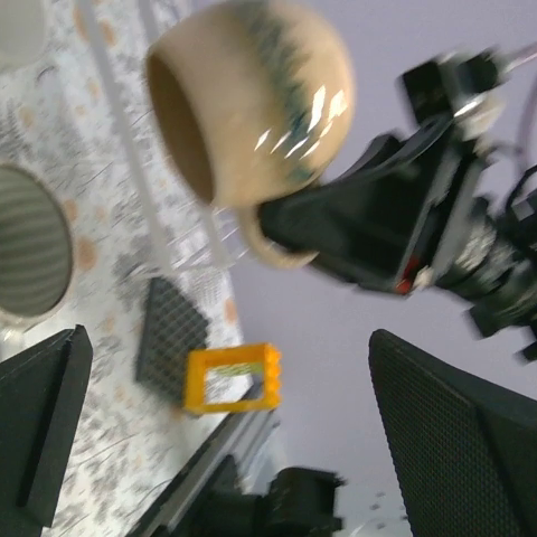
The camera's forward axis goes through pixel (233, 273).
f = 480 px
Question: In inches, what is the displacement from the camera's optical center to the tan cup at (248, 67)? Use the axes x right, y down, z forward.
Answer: 0.3, -3.4, 8.0

